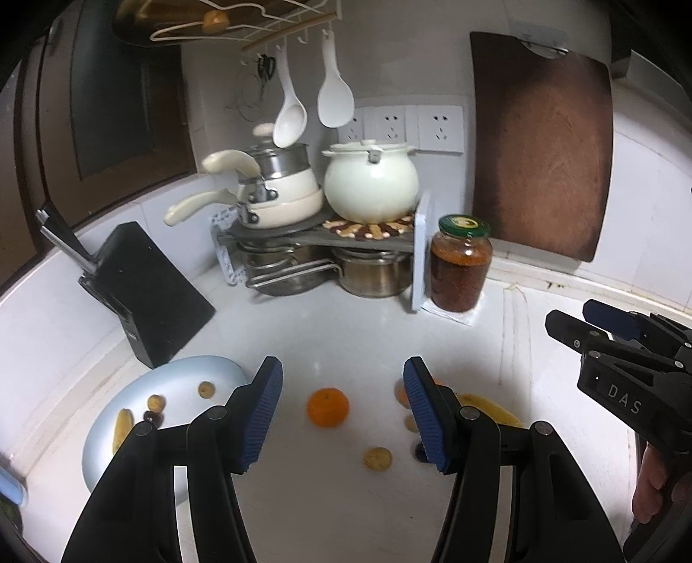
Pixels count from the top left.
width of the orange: 4.8 centimetres
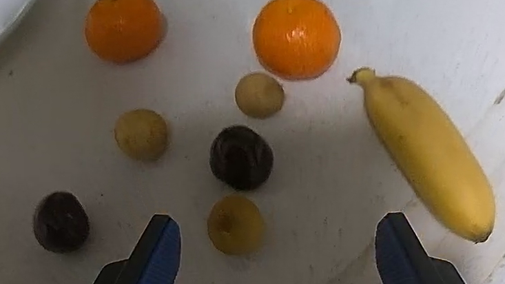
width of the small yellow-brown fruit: 2.3 centimetres
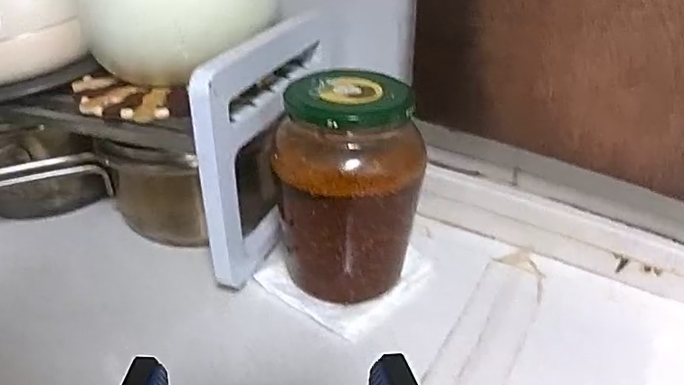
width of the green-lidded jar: 9.0 centimetres
